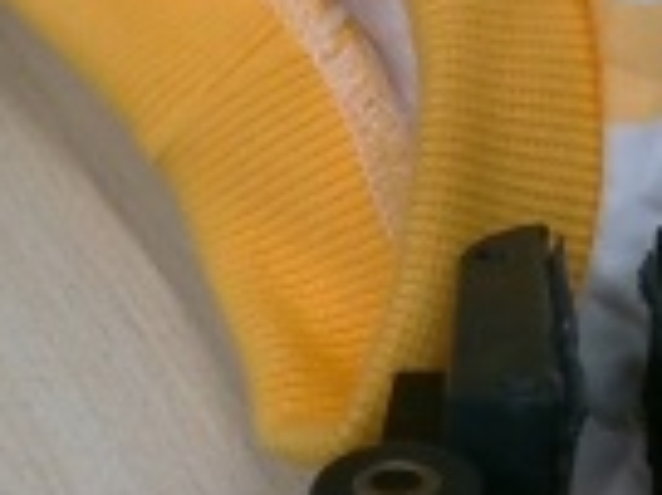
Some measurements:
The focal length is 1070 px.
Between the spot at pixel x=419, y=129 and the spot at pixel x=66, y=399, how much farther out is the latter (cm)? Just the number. 5.4
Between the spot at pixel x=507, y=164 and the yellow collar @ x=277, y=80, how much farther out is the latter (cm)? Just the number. 3.4
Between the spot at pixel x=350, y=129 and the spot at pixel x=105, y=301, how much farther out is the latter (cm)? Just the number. 3.5
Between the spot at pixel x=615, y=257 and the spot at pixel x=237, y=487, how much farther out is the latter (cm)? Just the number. 4.3
